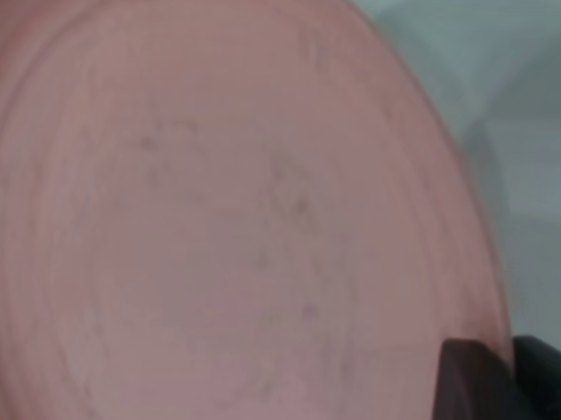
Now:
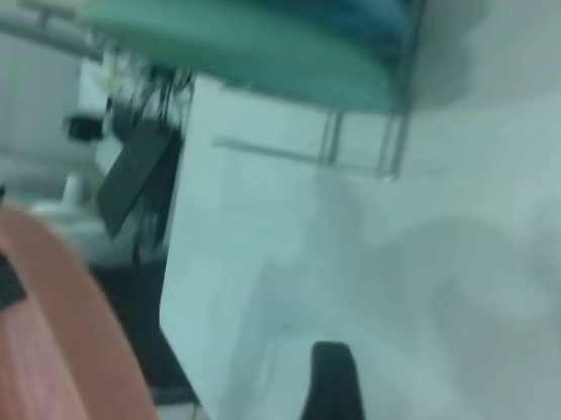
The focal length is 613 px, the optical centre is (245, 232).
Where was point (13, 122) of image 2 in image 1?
out of view
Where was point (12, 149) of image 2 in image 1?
out of view
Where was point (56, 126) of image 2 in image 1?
out of view
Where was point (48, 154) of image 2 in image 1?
out of view
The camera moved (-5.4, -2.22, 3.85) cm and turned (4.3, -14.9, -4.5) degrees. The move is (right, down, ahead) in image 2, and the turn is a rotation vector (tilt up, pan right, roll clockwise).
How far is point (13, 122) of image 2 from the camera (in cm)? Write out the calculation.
Match in image 1: out of view, so can't triangulate
Estimated depth ≈ 253.3 cm
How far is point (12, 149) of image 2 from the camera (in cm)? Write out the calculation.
Match in image 1: out of view, so can't triangulate
Estimated depth ≈ 255.6 cm
